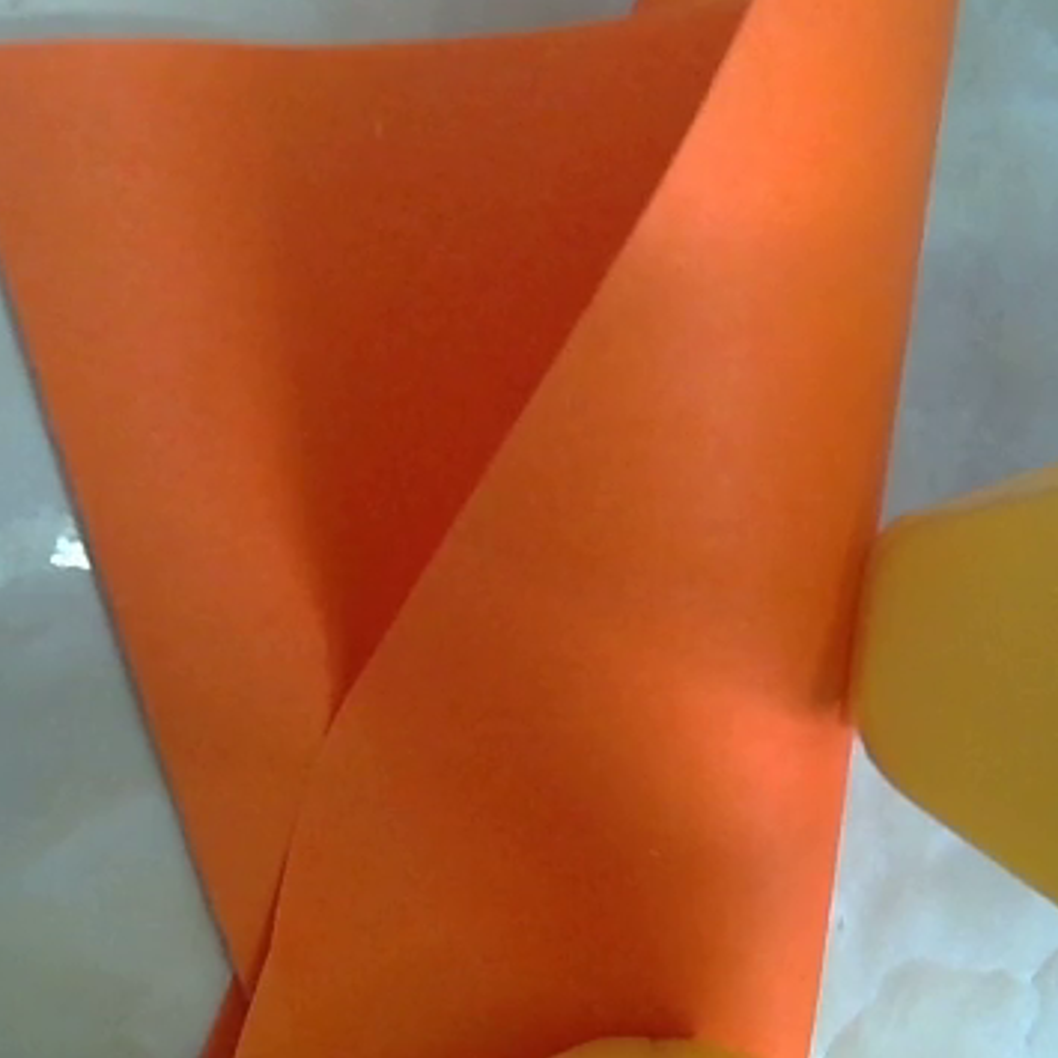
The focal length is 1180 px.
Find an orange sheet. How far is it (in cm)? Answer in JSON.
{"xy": [466, 368], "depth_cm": 7.7}
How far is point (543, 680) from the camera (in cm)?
8.0
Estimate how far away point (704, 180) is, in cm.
7.6
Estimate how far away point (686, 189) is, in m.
0.076
